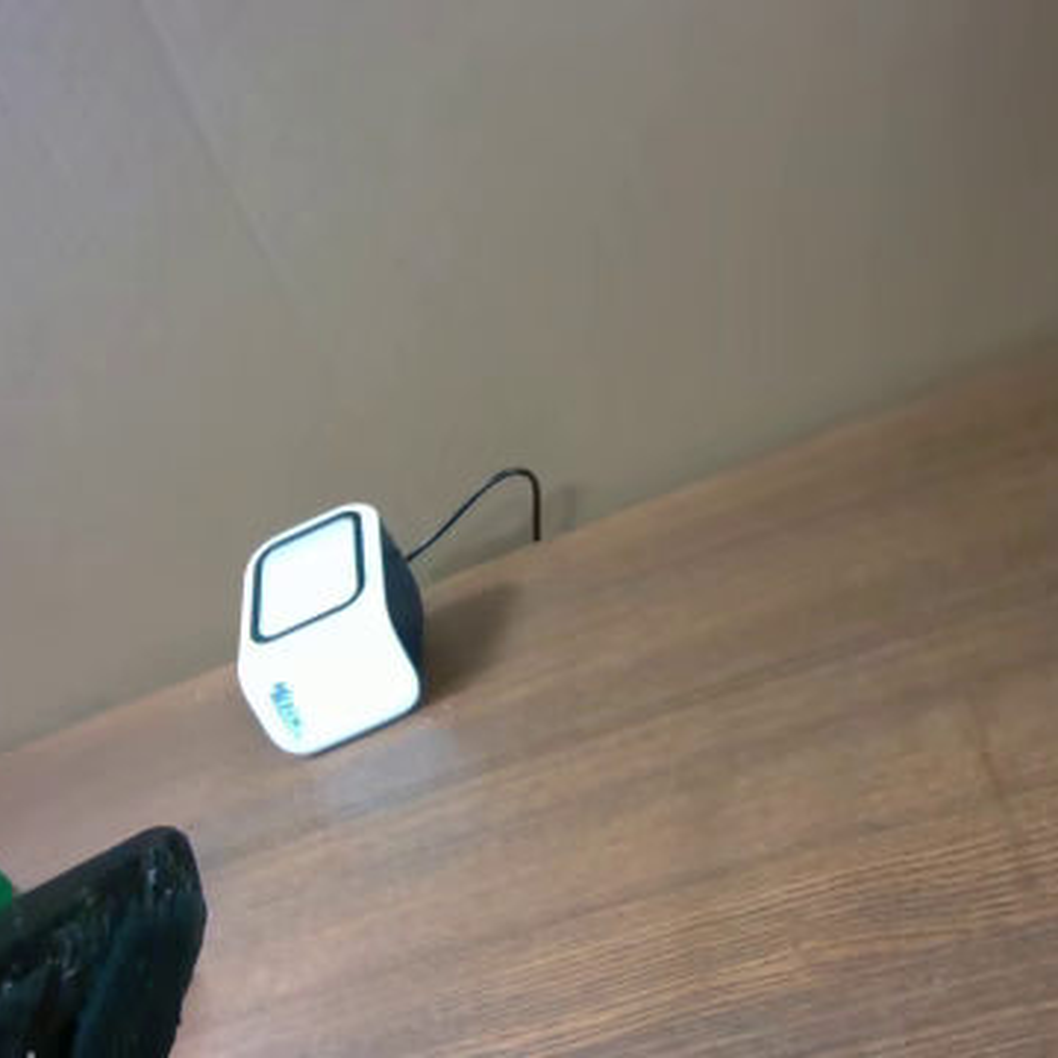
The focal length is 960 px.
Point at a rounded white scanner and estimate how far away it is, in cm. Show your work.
Pixel: (333, 601)
Edge pixels: (240, 670), (417, 590)
Span in the image = √((417 − 240)² + (670 − 590)²) = 194 px
Actual span ≈ 10.2 cm
Distance from the camera = focal length × actual span / span in the image = 960 × 10.2 / 194 = 50.5 cm
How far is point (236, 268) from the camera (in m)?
0.586
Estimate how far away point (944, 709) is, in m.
0.362
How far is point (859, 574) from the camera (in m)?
0.463
